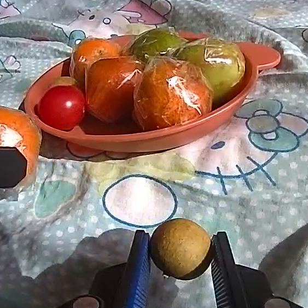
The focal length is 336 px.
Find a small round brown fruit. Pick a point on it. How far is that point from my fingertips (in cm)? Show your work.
Where the fingertips would meet: at (182, 251), depth: about 12.9 cm
Small round brown fruit: at (180, 248), depth: about 10.8 cm
Ahead = object depth - fingertip depth = 10.8 - 12.9 = -2.1 cm
Right of the fingertips: about -0.1 cm
Down from the fingertips: about -0.7 cm
Straight-line distance = sqrt(ahead^2 + right^2 + down^2) = sqrt((-2.1)^2 + (-0.1)^2 + (-0.7)^2) = 2.2 cm
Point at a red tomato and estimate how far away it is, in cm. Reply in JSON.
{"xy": [61, 107], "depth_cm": 19.0}
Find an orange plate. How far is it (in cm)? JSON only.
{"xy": [228, 110], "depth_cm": 16.1}
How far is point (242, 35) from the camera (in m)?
0.238
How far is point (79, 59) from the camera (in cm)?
22.2
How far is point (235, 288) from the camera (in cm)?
8.7
